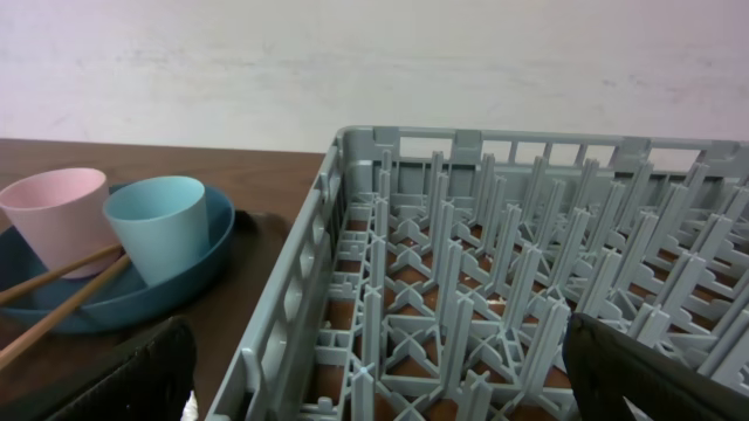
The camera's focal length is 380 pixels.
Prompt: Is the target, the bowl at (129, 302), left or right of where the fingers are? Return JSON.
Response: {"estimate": "left"}

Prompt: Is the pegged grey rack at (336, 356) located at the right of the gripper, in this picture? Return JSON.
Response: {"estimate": false}

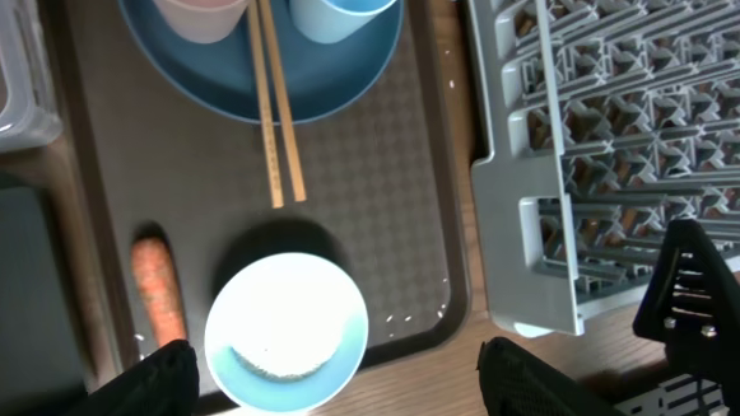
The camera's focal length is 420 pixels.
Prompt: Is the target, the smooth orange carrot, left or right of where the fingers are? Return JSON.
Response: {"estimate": "left"}

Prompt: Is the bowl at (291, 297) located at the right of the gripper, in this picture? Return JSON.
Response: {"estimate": false}

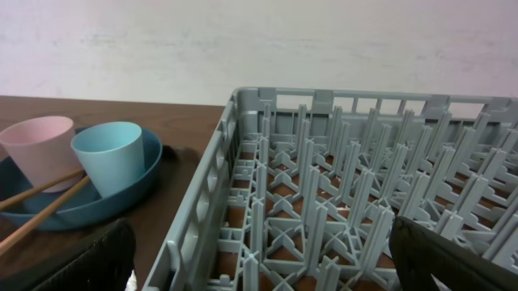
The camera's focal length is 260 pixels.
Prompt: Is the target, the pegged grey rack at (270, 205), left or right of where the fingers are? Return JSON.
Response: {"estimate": "right"}

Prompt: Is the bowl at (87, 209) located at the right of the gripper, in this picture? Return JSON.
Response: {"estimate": false}

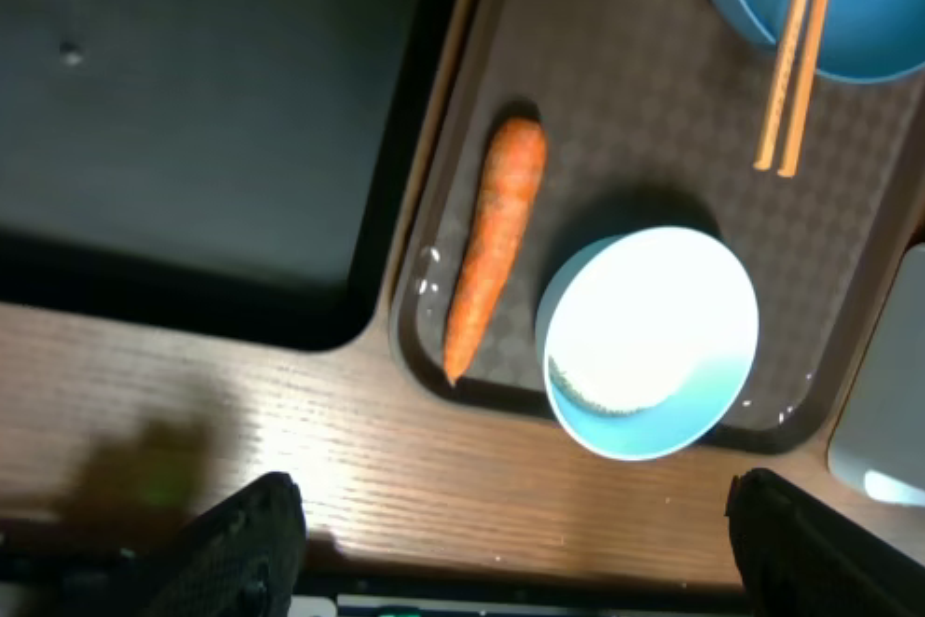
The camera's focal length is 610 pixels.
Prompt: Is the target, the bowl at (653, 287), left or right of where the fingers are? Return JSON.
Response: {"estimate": "right"}

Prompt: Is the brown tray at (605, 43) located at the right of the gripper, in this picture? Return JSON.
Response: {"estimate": true}

